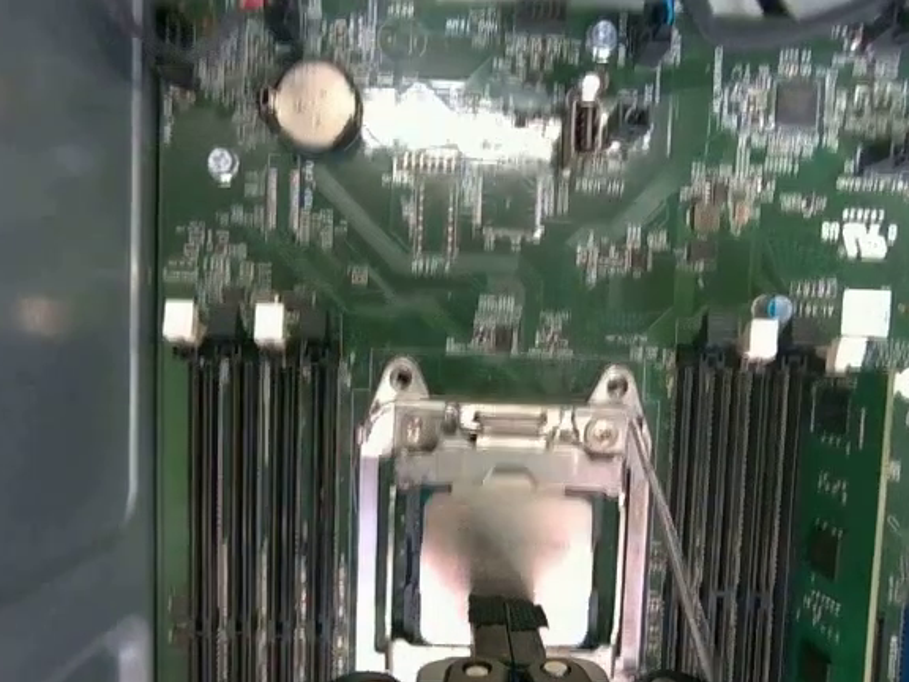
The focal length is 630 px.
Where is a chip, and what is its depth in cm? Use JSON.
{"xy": [797, 98], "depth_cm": 16.2}
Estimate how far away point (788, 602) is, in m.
0.17
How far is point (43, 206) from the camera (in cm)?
11.9
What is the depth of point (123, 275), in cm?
15.0
